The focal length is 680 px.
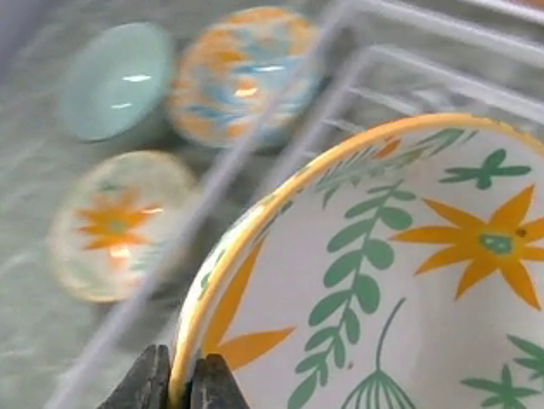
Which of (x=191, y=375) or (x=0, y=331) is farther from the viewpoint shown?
(x=0, y=331)

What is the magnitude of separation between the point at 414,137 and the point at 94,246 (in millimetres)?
415

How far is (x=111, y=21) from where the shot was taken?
68.3 cm

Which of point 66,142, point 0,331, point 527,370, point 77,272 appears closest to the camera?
point 527,370

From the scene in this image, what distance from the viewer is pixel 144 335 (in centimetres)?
50.7

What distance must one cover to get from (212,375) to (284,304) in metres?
0.044

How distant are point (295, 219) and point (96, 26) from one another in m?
0.590

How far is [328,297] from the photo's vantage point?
17.1 cm

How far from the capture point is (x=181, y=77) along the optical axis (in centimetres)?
53.7

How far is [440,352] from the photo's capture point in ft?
0.622

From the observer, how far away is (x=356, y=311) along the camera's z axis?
17.8cm

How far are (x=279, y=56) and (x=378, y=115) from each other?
0.308 feet

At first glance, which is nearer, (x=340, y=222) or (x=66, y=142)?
(x=340, y=222)

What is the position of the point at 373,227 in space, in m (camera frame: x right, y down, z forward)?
(0.025, 0.006, 0.172)

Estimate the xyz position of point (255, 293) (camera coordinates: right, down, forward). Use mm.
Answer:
(-4, 20, 154)

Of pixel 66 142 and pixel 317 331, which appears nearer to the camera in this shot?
pixel 317 331

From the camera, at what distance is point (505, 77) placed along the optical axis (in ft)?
1.613

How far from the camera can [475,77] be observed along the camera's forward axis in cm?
49.9

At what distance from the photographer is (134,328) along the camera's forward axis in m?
0.514

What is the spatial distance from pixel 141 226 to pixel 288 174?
4.89 inches

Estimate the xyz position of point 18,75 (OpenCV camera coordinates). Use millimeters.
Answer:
(-264, -134, 706)

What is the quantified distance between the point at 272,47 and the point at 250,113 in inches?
2.08

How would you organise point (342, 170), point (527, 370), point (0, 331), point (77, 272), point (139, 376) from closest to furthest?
1. point (139, 376)
2. point (342, 170)
3. point (527, 370)
4. point (77, 272)
5. point (0, 331)
